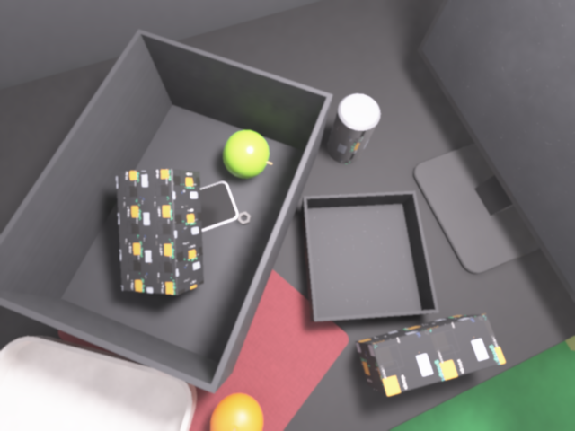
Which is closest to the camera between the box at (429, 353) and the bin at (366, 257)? the box
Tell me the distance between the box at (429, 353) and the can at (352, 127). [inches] 13 inches
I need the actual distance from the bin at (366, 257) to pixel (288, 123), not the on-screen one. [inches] 10 inches
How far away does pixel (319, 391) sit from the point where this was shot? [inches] 20 inches
